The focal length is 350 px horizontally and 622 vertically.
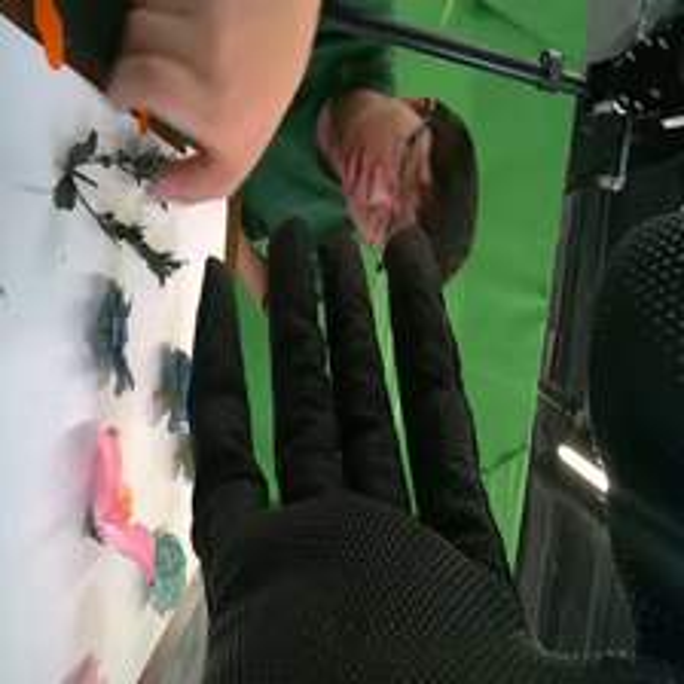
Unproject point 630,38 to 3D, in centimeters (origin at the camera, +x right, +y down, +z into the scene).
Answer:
(183.2, -108.9, 219.9)

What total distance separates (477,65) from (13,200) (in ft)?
1.786

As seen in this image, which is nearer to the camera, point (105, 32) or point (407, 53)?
point (105, 32)

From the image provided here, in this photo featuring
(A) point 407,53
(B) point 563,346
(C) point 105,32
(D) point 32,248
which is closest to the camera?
(D) point 32,248

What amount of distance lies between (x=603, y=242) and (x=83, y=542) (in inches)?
108.60

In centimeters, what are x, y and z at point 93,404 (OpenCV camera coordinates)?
(-17.6, 2.6, 23.9)

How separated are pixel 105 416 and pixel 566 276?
2.866 meters

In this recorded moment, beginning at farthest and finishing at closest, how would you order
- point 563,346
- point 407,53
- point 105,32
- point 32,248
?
1. point 563,346
2. point 407,53
3. point 105,32
4. point 32,248

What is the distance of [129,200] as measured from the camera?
0.258 meters

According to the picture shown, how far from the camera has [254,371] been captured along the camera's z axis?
1.360 meters

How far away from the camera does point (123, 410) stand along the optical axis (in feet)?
0.897

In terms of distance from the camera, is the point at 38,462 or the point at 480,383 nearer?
the point at 38,462

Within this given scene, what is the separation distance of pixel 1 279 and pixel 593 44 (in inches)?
121.09

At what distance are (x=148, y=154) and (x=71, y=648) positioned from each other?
8.29 inches

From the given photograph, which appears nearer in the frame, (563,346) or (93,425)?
(93,425)

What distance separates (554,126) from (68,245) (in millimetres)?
1586

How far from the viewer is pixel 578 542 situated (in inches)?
72.37

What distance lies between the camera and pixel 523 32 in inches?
51.92

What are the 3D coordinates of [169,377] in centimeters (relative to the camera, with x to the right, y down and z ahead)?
(-17.1, 2.1, 33.4)

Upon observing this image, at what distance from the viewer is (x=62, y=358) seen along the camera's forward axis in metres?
0.209

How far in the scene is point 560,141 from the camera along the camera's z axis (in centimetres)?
136.2

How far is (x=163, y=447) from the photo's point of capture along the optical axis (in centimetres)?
34.1

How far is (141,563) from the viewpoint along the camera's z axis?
258 millimetres
